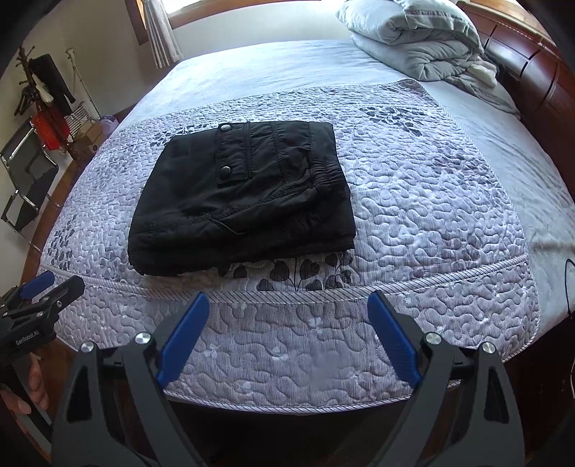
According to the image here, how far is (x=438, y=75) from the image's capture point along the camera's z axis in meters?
0.584

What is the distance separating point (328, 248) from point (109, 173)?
26.48 inches

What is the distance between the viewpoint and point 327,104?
53.6cm

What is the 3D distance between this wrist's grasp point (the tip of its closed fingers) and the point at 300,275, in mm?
169

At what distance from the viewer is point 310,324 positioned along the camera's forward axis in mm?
265

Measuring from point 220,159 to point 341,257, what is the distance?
224 millimetres

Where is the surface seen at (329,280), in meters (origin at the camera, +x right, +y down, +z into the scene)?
(0.054, 0.060, 0.289)

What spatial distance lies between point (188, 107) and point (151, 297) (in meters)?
0.692

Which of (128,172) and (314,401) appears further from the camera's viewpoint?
(128,172)

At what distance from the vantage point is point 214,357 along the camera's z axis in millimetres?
245

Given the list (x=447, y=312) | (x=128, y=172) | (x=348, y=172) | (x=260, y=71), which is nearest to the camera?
(x=447, y=312)

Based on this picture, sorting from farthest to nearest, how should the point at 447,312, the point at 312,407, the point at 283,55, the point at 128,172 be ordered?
1. the point at 283,55
2. the point at 128,172
3. the point at 447,312
4. the point at 312,407

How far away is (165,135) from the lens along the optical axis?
53.7 cm

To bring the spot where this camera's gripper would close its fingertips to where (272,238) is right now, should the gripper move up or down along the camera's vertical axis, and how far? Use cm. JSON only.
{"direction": "up", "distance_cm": 3.3}

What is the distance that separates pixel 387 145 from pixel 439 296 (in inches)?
12.43

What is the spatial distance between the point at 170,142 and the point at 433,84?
3.101ft

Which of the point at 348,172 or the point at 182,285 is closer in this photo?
the point at 182,285

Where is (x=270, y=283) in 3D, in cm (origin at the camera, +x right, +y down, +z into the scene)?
(-2.6, 6.5, 29.6)

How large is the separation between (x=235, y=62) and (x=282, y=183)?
106.4cm

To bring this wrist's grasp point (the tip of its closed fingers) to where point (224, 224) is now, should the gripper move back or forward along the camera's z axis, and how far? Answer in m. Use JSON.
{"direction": "forward", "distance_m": 0.127}

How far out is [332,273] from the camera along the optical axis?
293mm

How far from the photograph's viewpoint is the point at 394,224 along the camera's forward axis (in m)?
0.311

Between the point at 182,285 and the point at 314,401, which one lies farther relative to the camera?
the point at 182,285

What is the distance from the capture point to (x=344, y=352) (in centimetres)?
24.0

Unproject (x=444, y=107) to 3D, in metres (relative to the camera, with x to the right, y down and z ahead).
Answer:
(0.504, -0.420, 0.495)

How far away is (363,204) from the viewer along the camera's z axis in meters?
0.334

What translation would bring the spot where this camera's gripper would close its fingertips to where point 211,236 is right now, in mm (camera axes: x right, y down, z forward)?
(-94, -36, 123)
